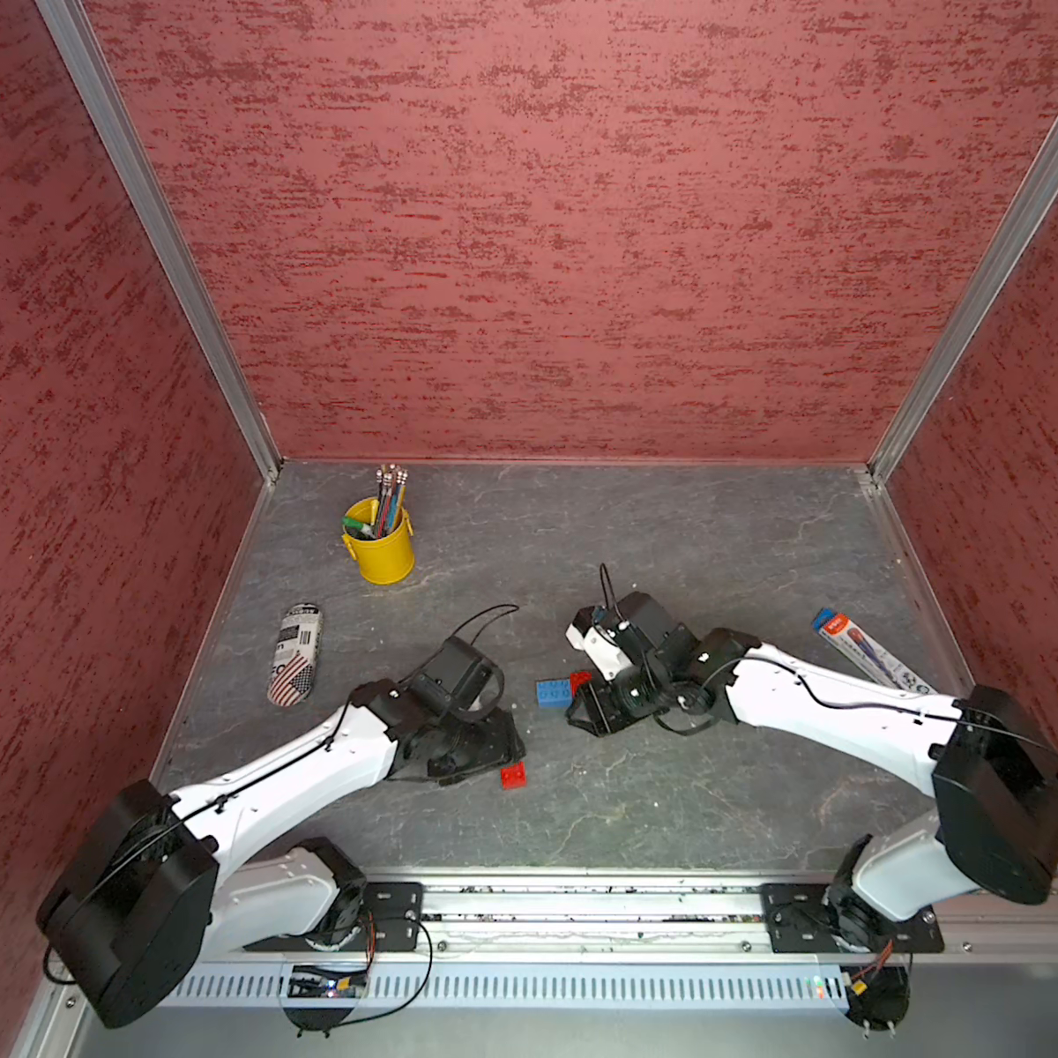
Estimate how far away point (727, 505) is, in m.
1.182
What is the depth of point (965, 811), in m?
0.440
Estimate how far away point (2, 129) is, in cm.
65.6
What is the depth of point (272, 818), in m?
0.479
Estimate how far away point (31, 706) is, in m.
0.693
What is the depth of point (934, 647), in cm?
103.4
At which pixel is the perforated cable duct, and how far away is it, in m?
(420, 989), 0.700 m
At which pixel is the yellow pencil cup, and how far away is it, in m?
(389, 558), 1.036 m
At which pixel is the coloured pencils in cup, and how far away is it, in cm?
(392, 480), 97.0 cm
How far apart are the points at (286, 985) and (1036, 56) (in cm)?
138.5
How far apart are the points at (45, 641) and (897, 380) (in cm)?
130.6
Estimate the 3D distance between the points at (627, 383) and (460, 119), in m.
0.483
